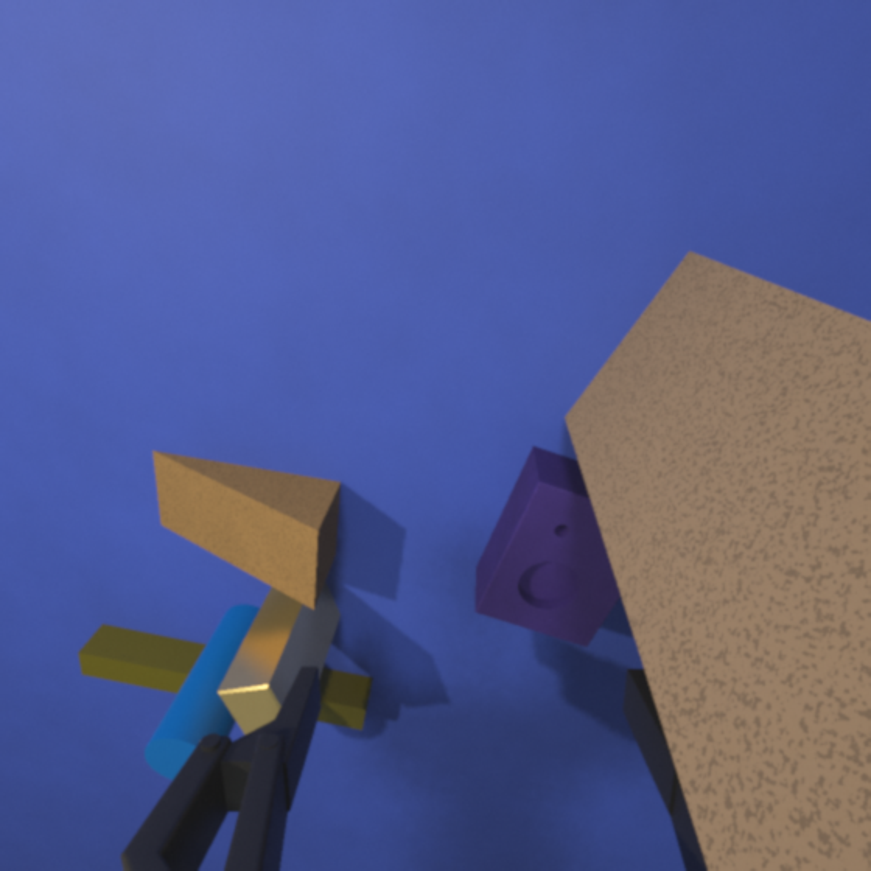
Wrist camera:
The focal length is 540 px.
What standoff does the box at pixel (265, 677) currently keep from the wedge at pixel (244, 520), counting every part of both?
roughly 9 mm
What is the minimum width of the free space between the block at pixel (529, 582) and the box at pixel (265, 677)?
roughly 77 mm
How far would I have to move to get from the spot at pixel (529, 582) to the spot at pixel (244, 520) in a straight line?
roughly 126 mm
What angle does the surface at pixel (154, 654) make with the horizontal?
roughly 90 degrees
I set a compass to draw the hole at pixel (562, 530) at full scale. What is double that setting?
roughly 6 mm
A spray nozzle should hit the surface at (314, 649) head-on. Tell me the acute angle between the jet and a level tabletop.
roughly 0 degrees
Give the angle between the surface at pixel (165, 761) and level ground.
roughly 0 degrees
